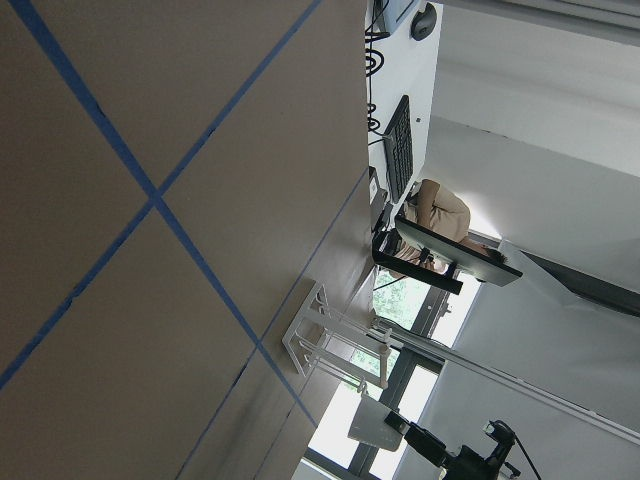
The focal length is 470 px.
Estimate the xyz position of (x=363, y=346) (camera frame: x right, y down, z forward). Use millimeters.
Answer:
(74, 180, 806)

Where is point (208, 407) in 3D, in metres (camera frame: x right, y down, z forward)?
(-0.157, 0.231, 0.651)

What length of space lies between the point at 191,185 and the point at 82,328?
154 millimetres

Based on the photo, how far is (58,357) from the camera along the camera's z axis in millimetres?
364

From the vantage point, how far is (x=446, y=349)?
148.9 cm

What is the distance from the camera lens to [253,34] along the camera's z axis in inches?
17.04

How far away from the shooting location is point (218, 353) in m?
0.617

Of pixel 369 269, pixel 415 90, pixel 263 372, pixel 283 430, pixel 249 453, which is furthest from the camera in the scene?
pixel 415 90

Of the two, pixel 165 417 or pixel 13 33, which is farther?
pixel 165 417

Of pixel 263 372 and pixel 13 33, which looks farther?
pixel 263 372

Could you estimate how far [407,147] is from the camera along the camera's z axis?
1481mm

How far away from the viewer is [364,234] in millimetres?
1066

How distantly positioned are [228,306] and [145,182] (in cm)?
25.0

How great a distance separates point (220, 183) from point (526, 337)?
113.71 inches

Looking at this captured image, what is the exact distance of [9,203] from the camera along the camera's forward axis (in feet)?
0.924

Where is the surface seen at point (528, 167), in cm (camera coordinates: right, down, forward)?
(110.0, -39.8, 246.1)

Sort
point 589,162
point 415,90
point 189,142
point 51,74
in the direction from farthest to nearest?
point 589,162 → point 415,90 → point 189,142 → point 51,74

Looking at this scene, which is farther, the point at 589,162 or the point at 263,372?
the point at 589,162

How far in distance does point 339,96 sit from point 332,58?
7.0 centimetres

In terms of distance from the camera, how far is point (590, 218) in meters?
2.544

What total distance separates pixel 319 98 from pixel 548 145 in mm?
2059

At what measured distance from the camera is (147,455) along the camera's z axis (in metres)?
0.545

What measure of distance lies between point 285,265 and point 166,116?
37.1cm
